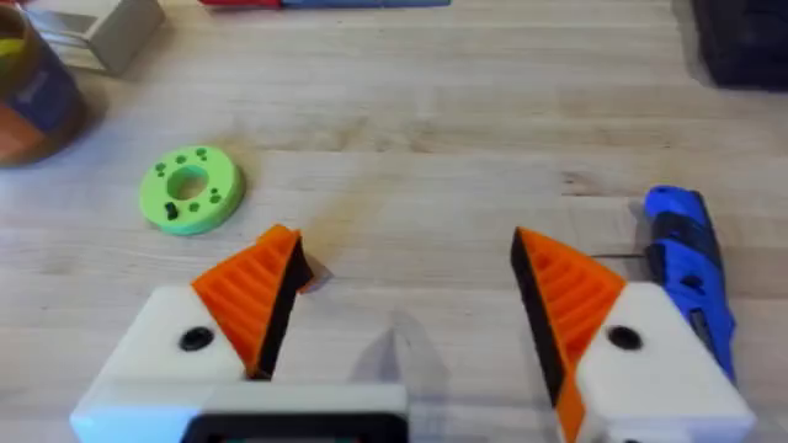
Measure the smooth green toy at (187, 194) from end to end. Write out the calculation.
Real size ≈ 8.4 cm
Edges: (158, 224), (226, 156)
Size in pixels = √((226 - 158)² + (224 - 156)²) = 96 px
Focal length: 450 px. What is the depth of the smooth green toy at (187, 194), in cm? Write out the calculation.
Distance = focal length · real size / size in pixels = 450 · 8.4 / 96 = 39.4 cm
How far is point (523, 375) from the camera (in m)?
0.34
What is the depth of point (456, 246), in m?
0.39
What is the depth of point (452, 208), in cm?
40.7
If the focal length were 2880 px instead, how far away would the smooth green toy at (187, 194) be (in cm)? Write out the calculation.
Distance = focal length · real size / size in pixels = 2880 · 8.4 / 96 = 252.0 cm
